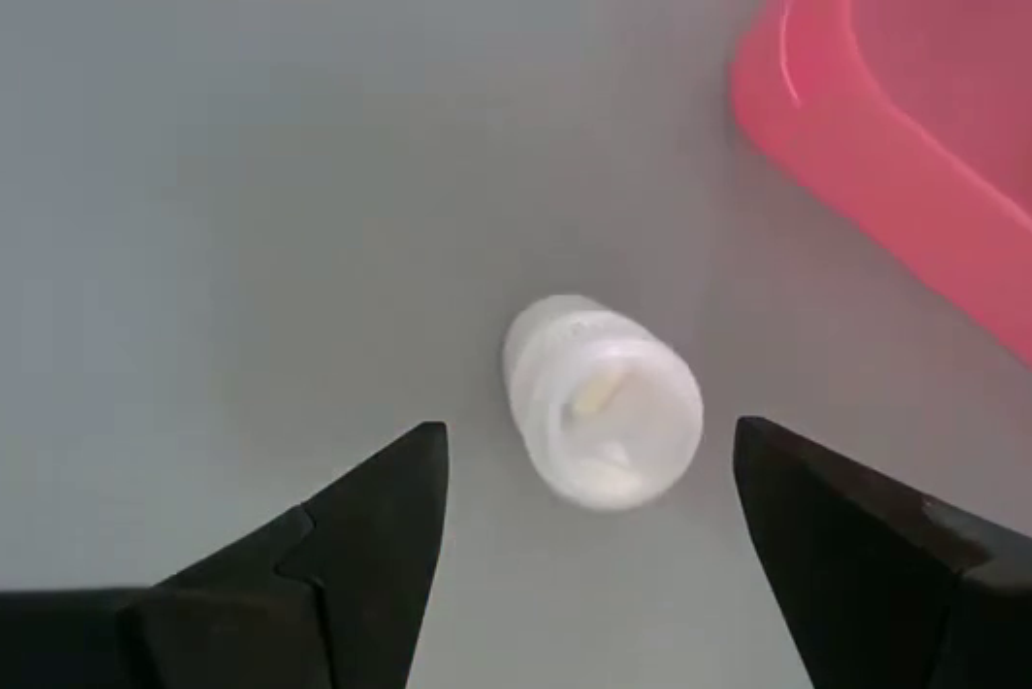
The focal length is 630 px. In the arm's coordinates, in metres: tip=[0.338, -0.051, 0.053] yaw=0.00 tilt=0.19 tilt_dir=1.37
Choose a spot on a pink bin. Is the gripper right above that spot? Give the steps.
Pink bin: pixel (937, 175)
Spot straight below the gripper: (581, 381)
Offset right in the picture ≈ 0.080 m
Offset up in the picture ≈ 0.050 m
Picture right, in the arm's axes = (cos(yaw), sin(yaw)) = (cos(0.00), sin(0.00)) = (1.000, 0.000)
Picture up, in the arm's axes = (-sin(yaw), cos(yaw)) = (0.000, 1.000)
Move = offset right · picture right + offset up · picture up = 0.080 · (1.000, 0.000) + 0.050 · (0.000, 1.000) = (0.080, 0.050) m
Goal = tip + move = (0.338, -0.051) + (0.080, 0.050) = (0.418, -0.001) m
Distance to move = √(0.080² + 0.050²) = 0.094 m
Lined up (within 0.02 m)? 0.094 ≥ 0.02, so no
